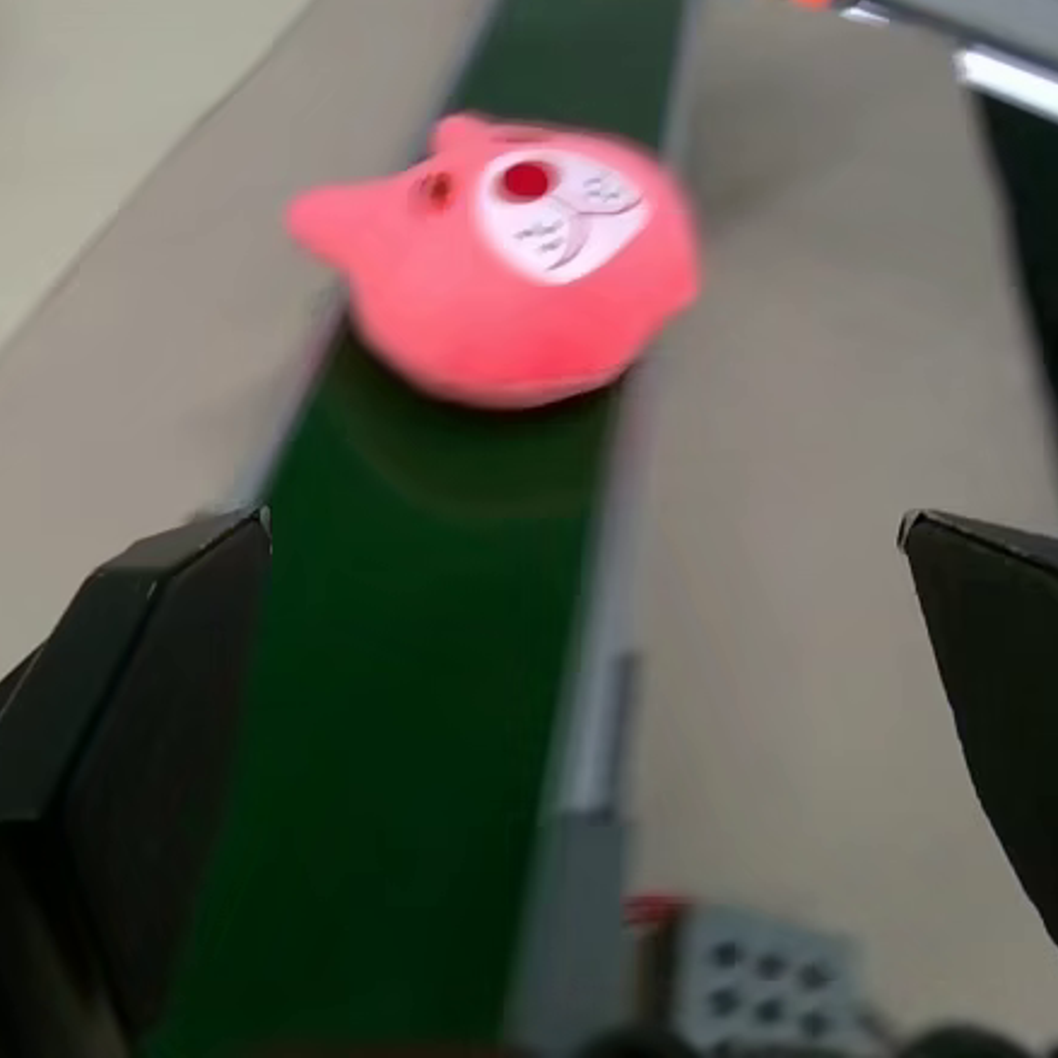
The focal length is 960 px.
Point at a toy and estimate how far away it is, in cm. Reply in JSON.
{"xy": [516, 263], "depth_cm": 20.8}
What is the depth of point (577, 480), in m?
0.21
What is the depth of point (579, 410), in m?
0.23
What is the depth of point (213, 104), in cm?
40.3
